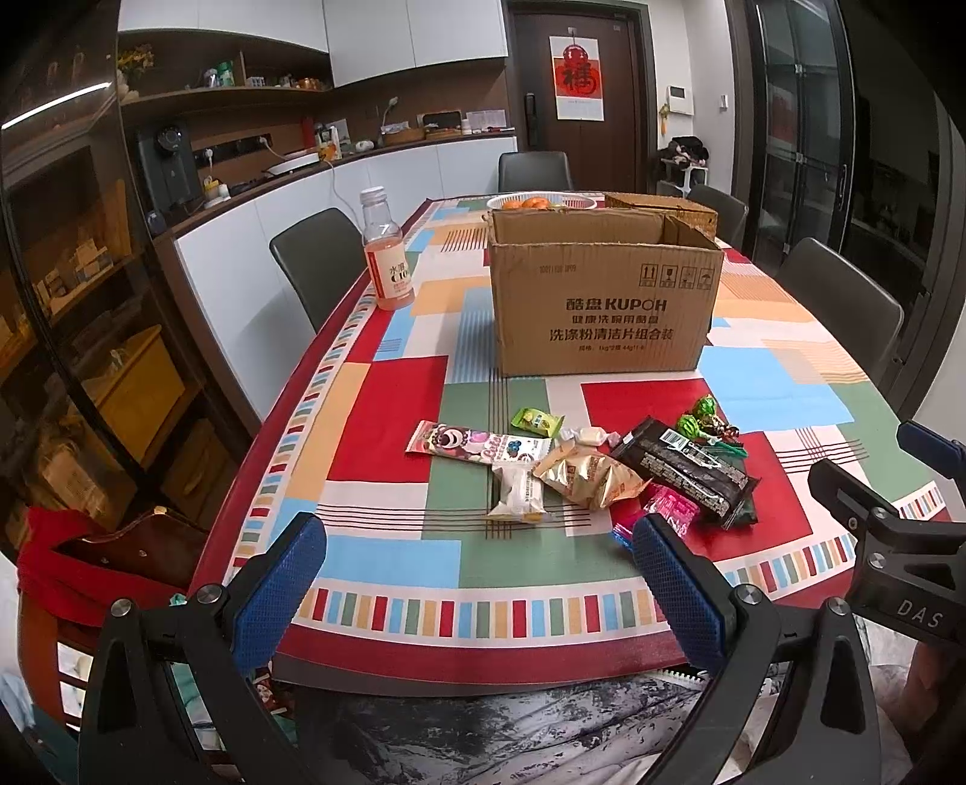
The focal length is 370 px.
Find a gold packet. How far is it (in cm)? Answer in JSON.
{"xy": [585, 475], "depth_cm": 25.9}
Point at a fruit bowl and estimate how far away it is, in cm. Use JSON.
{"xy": [561, 200], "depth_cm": 82.7}
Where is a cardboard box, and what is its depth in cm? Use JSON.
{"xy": [591, 290], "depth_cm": 31.8}
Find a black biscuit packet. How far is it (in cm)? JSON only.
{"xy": [655, 451], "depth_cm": 28.4}
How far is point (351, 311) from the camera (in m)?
0.576
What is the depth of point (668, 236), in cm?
38.7
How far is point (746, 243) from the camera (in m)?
1.608
